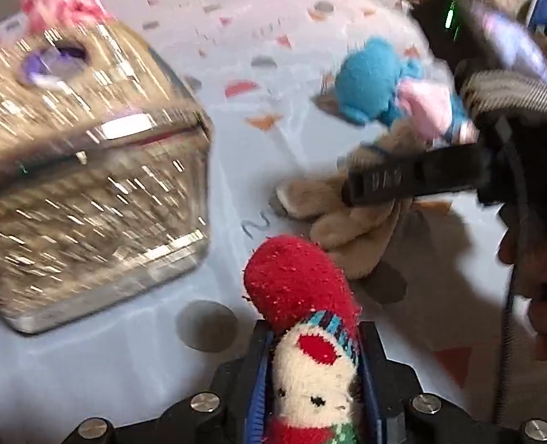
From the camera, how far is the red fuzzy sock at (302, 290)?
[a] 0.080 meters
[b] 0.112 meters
b
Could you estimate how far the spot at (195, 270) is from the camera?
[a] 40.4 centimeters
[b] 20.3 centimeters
b
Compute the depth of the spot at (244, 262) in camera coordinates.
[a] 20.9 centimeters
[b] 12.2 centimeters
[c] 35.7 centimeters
a
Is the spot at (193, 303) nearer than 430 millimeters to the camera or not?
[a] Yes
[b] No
a
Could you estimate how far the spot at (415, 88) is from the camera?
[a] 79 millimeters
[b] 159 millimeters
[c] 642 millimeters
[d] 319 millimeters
d
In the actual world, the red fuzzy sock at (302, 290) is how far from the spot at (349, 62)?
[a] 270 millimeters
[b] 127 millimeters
a
